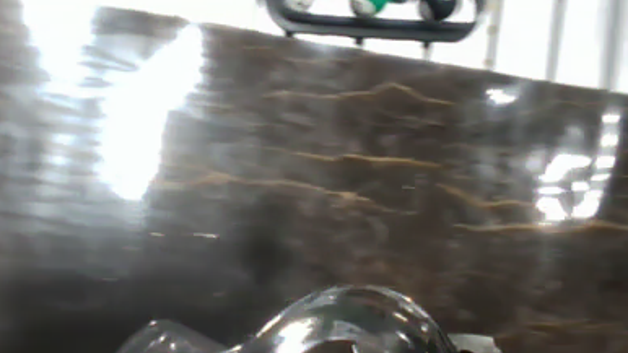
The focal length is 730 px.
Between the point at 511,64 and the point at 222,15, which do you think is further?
the point at 511,64

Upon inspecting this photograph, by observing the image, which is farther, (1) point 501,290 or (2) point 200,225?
(1) point 501,290

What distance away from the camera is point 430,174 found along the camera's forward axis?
1.527ft

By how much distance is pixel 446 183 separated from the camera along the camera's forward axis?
1.536 feet

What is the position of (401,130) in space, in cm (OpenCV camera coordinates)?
(5.4, -2.8, 46.1)

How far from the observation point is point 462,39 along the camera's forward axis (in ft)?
1.562

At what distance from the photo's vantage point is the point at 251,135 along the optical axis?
434 millimetres

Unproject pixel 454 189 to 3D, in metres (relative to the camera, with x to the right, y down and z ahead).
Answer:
(0.089, 0.008, 0.470)

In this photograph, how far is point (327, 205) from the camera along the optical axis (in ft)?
1.463

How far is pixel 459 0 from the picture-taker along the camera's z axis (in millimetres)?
459

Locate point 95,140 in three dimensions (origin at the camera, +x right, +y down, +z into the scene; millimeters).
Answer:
(-122, -20, 409)

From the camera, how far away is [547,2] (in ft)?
1.630

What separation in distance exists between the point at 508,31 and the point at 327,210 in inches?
6.72

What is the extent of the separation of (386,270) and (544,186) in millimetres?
122

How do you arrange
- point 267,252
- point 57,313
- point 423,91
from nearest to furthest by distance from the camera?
1. point 57,313
2. point 267,252
3. point 423,91

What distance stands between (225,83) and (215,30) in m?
0.032

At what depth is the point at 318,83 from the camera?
0.447 m

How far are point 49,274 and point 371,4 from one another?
0.790ft

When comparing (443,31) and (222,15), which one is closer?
(222,15)

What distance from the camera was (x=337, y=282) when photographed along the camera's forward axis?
446 millimetres

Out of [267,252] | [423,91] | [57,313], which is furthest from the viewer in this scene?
[423,91]

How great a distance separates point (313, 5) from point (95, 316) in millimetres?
220

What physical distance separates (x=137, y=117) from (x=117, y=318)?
0.113 m
